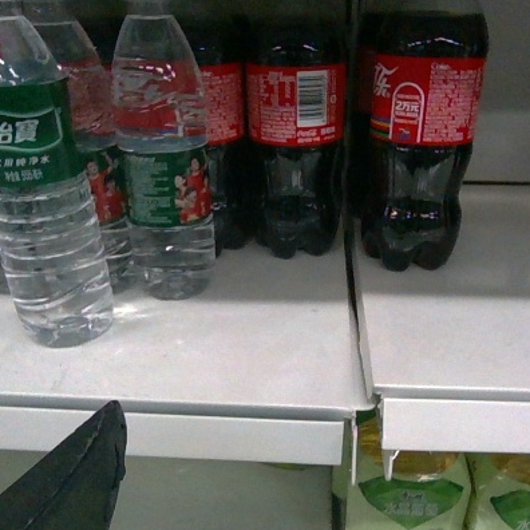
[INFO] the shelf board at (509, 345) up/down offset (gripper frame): down 13.7 cm
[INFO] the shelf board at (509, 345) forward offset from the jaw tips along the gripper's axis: 21.4 cm
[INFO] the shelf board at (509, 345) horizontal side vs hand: right
